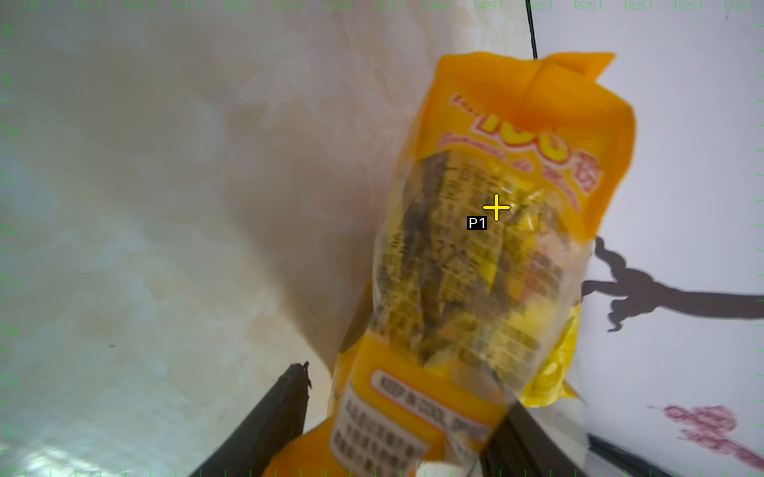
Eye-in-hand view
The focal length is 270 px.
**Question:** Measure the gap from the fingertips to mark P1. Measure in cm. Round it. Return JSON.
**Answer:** {"result_cm": 7}

